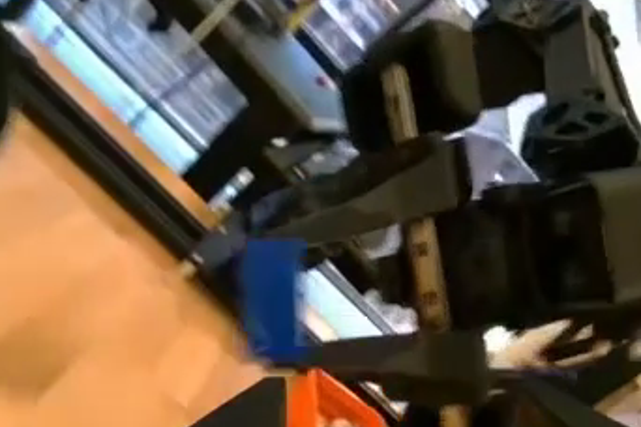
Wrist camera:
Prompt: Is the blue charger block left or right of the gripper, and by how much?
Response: Left by 1.2 inches

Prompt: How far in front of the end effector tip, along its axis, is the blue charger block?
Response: Roughly 3.0 inches

